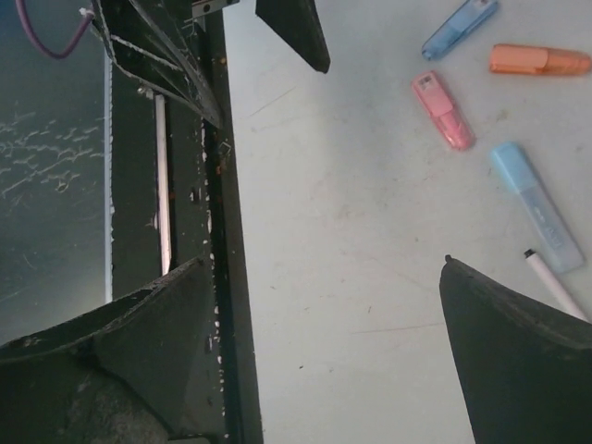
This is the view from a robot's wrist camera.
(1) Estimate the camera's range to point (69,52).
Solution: 0.54 m
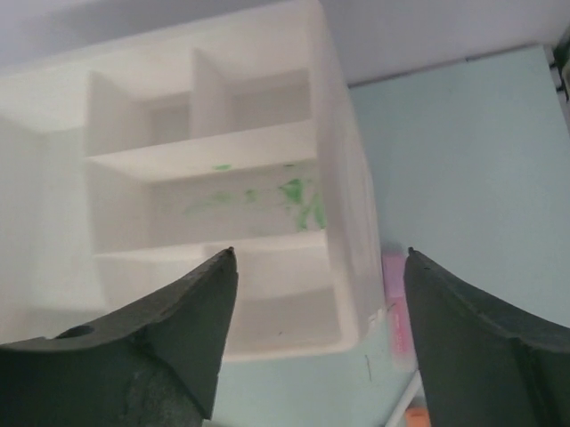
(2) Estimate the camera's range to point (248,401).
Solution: 0.42 m
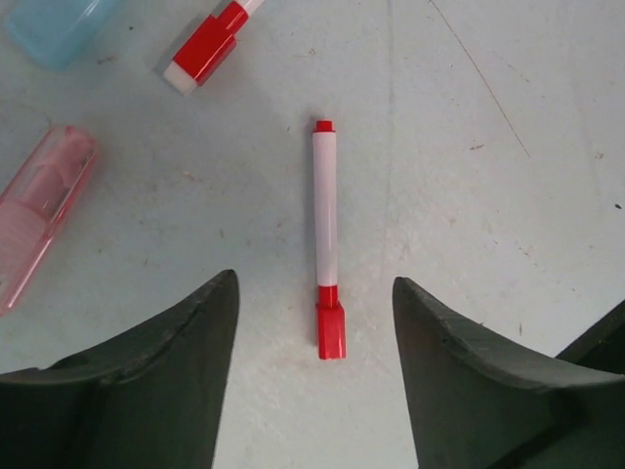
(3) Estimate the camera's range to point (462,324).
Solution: 0.10 m
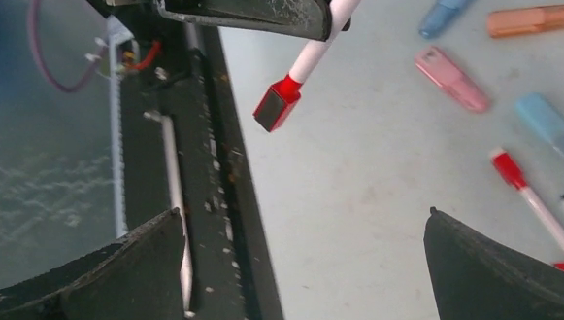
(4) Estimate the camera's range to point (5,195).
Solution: 0.56 m
